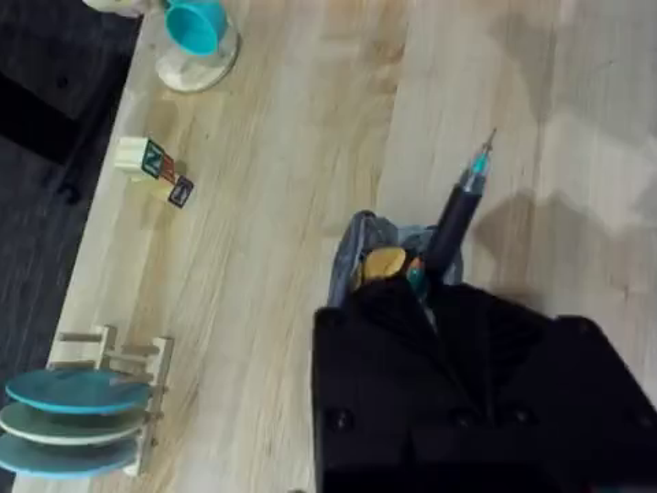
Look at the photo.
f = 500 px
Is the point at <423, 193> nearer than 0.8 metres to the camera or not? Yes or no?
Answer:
Yes
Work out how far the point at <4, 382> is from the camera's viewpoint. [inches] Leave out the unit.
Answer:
60.1
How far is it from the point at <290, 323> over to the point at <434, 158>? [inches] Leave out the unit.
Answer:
8.0
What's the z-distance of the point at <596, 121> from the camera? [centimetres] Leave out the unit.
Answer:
44.6
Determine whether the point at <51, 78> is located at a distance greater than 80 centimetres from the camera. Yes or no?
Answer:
Yes
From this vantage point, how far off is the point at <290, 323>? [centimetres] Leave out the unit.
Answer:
46.5
